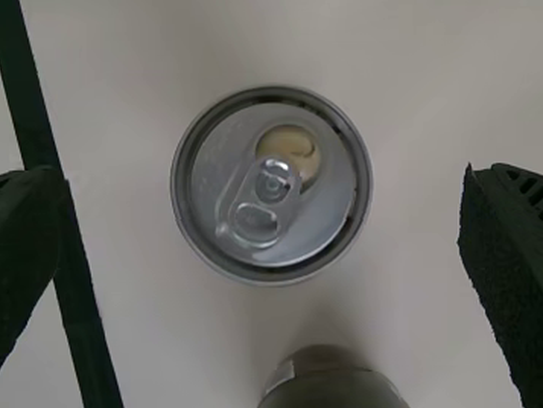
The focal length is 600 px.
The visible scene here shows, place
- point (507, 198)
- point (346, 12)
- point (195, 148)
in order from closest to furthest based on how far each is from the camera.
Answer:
point (507, 198) → point (195, 148) → point (346, 12)

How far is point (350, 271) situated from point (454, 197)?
67mm

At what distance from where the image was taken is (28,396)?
31.6 centimetres

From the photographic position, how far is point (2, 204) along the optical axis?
4.00 inches

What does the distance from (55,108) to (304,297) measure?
16.2cm

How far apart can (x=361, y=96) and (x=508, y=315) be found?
231mm

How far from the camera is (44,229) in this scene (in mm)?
114

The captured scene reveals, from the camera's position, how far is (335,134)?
16.2 centimetres

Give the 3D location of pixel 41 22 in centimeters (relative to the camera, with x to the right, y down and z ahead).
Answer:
(-12.1, -9.6, 31.2)

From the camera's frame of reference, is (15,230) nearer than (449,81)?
Yes

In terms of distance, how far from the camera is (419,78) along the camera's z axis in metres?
0.311

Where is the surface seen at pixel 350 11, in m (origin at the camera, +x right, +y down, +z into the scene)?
(0.042, -0.103, 0.311)

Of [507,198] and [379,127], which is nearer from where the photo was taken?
[507,198]

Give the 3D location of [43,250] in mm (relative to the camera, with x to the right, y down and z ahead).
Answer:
(-42, 8, 113)

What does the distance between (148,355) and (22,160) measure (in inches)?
4.70

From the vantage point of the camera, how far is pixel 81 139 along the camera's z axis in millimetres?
313

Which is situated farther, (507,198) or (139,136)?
(139,136)

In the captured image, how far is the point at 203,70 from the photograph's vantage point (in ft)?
1.024

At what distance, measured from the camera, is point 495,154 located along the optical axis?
1.023 feet

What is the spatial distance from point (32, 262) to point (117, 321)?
21.6 centimetres

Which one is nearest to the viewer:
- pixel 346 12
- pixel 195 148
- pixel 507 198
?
pixel 507 198

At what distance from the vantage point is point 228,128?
162 mm

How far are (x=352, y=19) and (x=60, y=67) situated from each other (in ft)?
0.512
